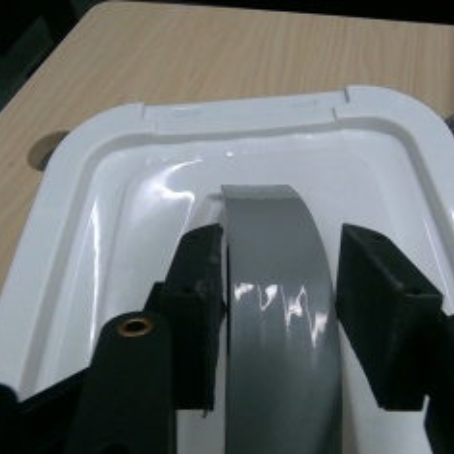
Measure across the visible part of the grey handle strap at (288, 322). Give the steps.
Physical span ≈ 2.2 cm
Edges: (229, 323), (335, 322)
Span in pixels = √((335 − 229)² + (323 − 322)²) = 106 px
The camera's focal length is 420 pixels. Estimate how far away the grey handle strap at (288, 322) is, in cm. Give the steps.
Depth = focal length × physical span ÷ span in pixels = 420 × 2.2 ÷ 106 = 8.7 cm
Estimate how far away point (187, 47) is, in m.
0.45
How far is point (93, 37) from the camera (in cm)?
47.2
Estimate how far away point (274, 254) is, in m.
0.09
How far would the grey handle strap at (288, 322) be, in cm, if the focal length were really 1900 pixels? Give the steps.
Depth = focal length × physical span ÷ span in pixels = 1900 × 2.2 ÷ 106 = 39.4 cm
